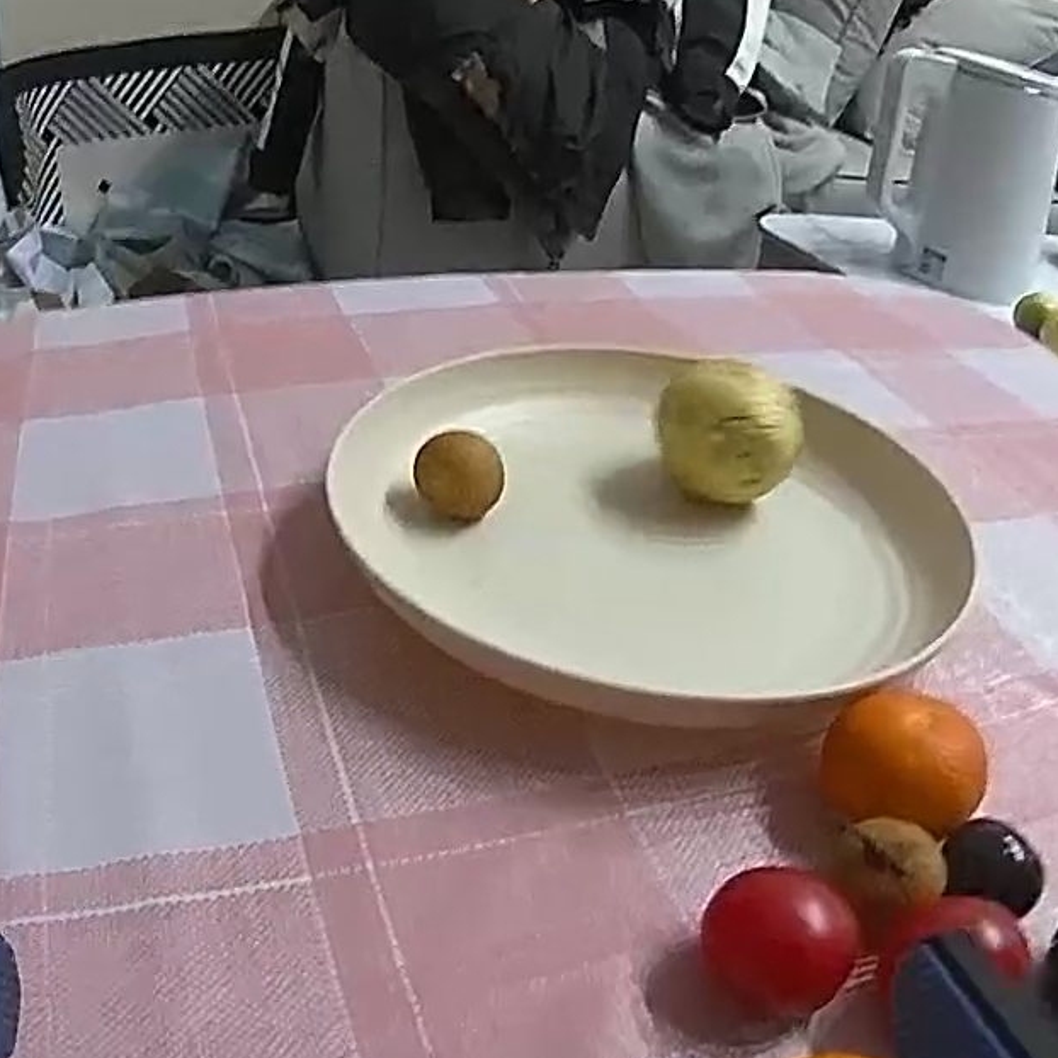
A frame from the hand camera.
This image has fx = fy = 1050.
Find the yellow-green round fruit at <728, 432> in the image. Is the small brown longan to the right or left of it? left
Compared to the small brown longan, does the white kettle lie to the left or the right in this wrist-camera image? right
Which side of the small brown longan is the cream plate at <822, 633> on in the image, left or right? right
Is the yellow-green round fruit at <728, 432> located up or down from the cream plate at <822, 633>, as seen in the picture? up
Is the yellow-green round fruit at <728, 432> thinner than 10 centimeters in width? Yes
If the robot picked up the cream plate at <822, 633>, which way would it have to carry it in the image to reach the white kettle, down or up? up
